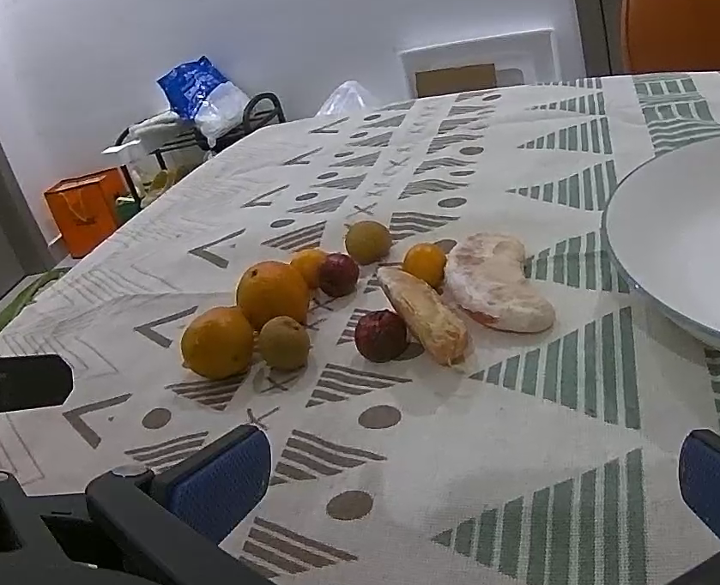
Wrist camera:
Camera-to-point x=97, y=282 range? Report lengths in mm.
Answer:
498
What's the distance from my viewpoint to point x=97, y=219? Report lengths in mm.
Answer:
2507
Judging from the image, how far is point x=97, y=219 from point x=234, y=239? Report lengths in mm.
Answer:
2292
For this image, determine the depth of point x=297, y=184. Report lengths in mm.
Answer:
536
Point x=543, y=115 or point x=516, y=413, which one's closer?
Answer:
point x=516, y=413
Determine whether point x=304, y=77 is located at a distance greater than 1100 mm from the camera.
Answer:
yes
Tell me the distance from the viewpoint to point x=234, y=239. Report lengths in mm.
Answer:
467
